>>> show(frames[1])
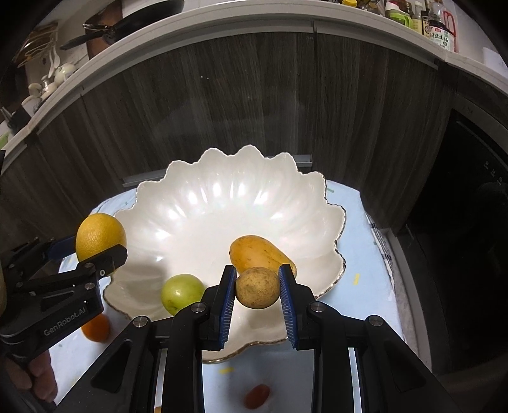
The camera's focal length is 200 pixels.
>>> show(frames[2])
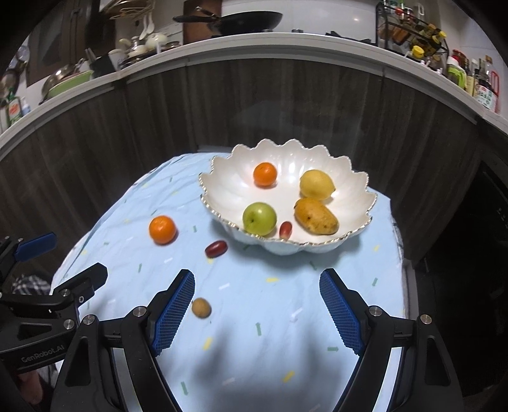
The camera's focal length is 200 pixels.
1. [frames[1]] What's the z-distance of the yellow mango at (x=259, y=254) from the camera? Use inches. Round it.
approx. 8 inches
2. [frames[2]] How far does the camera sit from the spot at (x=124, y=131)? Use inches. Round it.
approx. 27 inches
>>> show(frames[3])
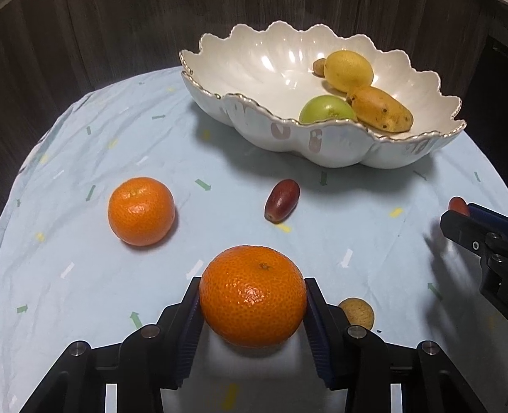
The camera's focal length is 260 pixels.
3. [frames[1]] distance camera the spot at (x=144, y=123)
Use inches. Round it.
approx. 15 inches
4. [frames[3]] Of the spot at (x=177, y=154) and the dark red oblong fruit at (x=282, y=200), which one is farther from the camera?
the spot at (x=177, y=154)
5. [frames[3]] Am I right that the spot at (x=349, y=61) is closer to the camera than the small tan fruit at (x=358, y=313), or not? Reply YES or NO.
NO
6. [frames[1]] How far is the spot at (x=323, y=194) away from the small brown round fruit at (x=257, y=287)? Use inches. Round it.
approx. 6 inches
